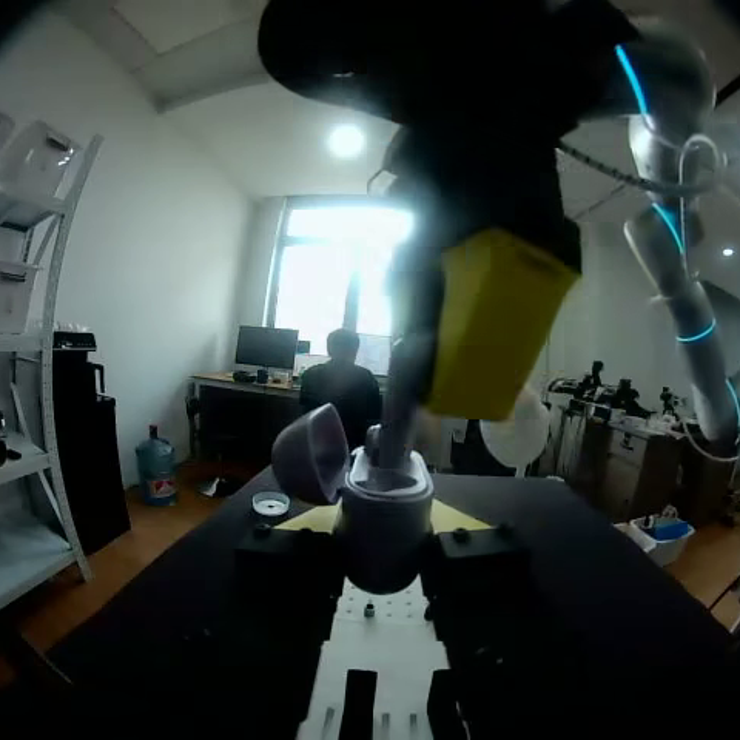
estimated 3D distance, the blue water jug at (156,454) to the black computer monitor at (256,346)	133.9 cm.
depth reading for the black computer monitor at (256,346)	261.3 cm.
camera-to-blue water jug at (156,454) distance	149.7 cm.
